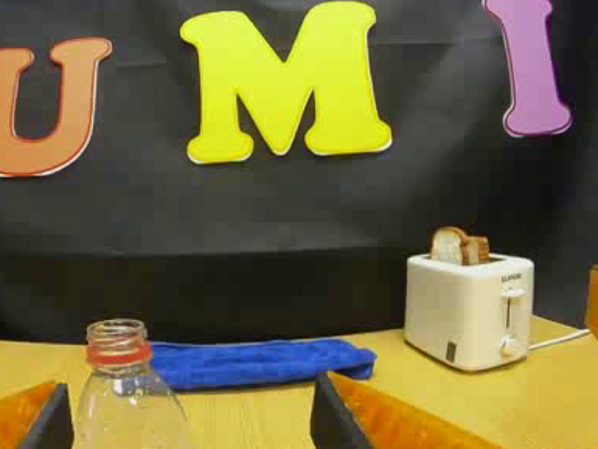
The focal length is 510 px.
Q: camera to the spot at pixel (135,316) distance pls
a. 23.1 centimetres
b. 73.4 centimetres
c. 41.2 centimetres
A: b
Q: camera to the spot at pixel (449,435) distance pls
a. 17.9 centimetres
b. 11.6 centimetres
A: b
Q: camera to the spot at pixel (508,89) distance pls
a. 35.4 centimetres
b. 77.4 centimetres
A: b
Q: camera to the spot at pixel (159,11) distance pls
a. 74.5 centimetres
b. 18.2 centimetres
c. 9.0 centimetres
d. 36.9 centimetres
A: a
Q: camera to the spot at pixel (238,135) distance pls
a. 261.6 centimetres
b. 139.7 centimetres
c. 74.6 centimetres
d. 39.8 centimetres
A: c
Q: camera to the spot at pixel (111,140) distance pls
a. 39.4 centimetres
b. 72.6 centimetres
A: b
